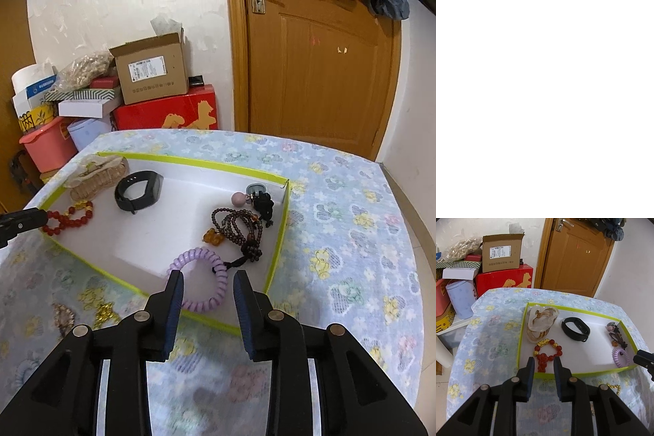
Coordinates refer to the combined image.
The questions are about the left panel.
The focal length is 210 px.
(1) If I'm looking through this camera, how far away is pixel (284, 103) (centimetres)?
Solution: I'd say 79.7 centimetres.
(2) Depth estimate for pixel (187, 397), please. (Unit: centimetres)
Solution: 10.1 centimetres.
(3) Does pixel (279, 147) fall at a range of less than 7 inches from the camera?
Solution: no
